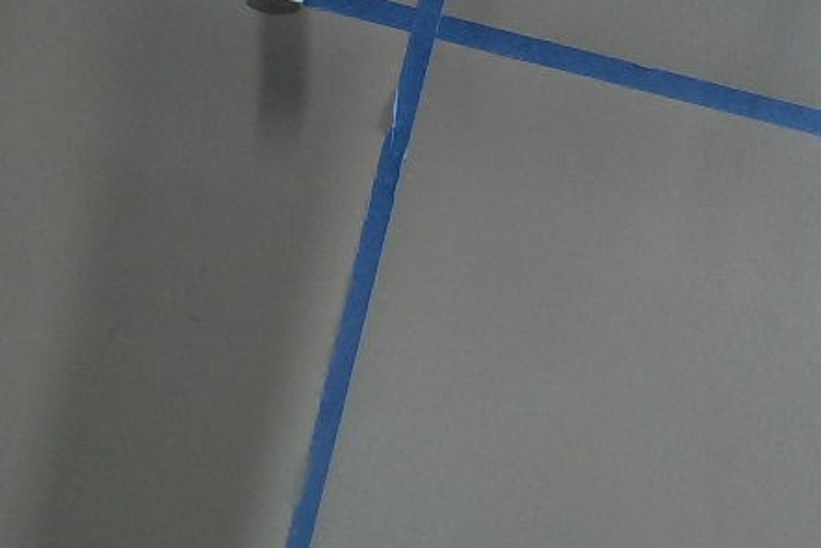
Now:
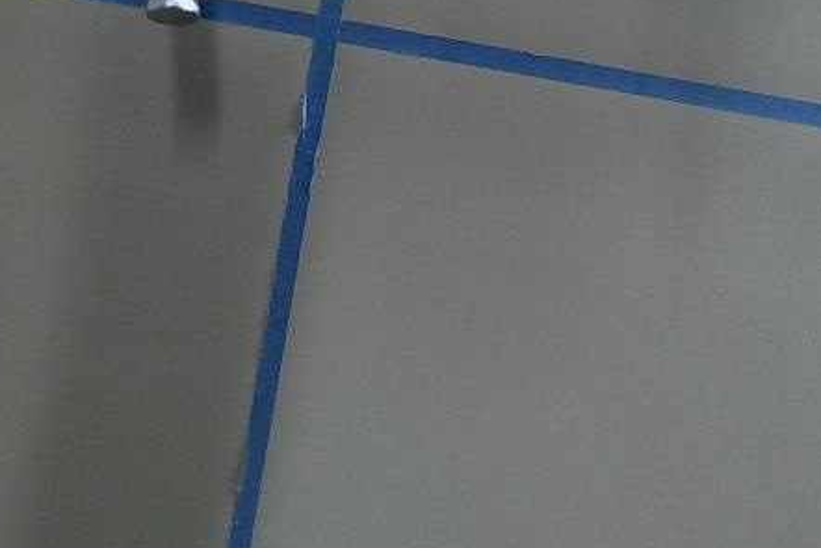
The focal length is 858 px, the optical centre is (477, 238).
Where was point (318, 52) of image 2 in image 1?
[414, 48]
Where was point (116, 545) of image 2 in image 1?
[168, 546]
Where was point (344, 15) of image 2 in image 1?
[445, 10]
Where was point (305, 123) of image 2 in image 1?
[395, 122]
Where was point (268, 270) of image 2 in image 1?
[345, 274]
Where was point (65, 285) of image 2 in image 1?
[133, 274]
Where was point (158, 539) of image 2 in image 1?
[213, 544]
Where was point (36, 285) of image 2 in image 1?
[102, 272]
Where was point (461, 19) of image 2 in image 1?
[568, 23]
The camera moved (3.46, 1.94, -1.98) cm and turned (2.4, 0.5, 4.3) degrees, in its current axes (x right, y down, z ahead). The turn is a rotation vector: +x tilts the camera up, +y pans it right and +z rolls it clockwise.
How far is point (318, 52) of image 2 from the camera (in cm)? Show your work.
In image 1: (414, 48)
Lens distortion: small
Corrected for the turn = (414, 48) rotated by (-2.4, -0.5, -4.3) degrees = (394, 91)
Disparity in x = 394 - 318 = 76 px
Pixels from centre = 394 - 477 = -83 px
Depth = (focal length * move right - pixels from centre * move ahead) / disparity = (858 * 3.46 - (-83) * (-1.98)) / 76 = (2968.68 - 164.34) / 76 = 2804.34 / 76 = 36.9 cm
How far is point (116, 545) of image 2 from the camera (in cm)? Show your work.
In image 1: (168, 546)
Lens distortion: small
Corrected for the turn = (168, 546) rotated by (-2.4, -0.5, -4.3) degrees = (180, 611)
Disparity in y = 611 - 545 = 66 px
Pixels from centre = 611 - 238 = 373 px
Depth = (focal length * move down - pixels from centre * move ahead) / disparity = (858 * 1.94 - 373 * (-1.98)) / 66 = (1664.52 - (-738.54)) / 66 = 2403.06 / 66 = 36.4 cm
